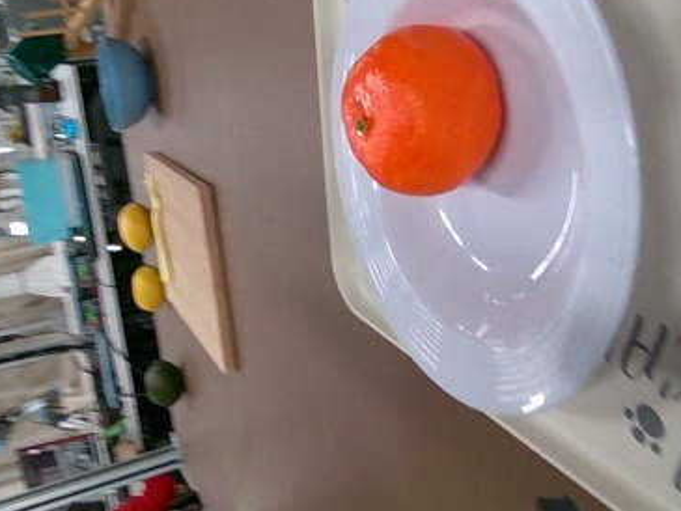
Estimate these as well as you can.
true width of the orange at (x=424, y=101) (m) = 0.071
point-to-point distance the orange at (x=424, y=101)–the plate at (x=502, y=275) (m) = 0.105
farther item, the plate vs the orange at (x=424, y=101) = plate
